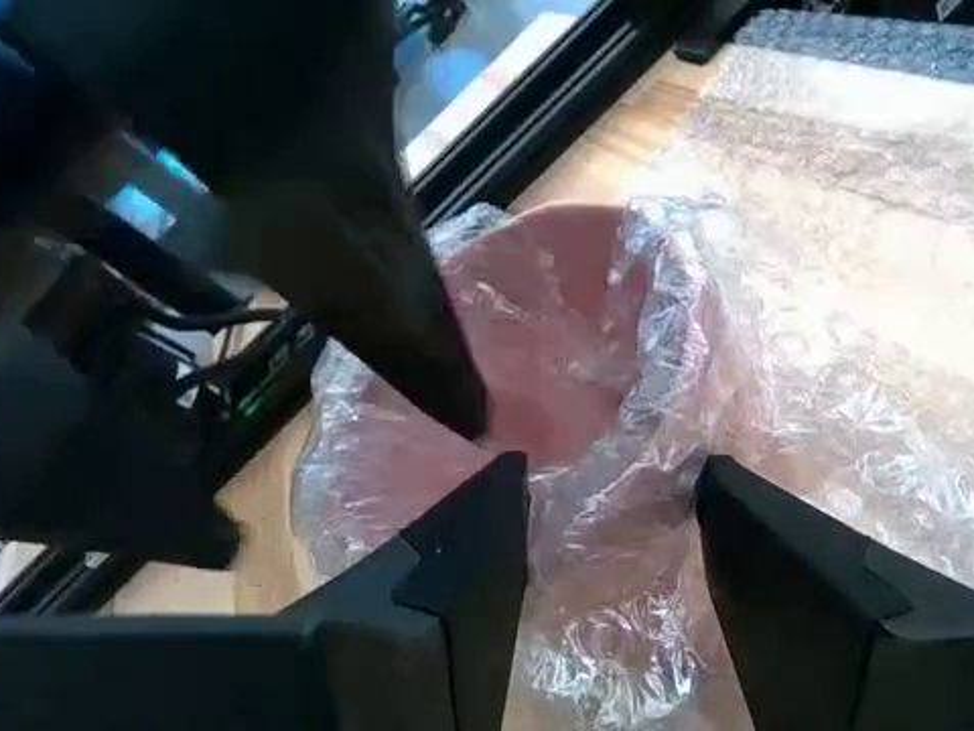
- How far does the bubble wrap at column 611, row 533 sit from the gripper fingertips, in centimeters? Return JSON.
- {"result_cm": 0.9}
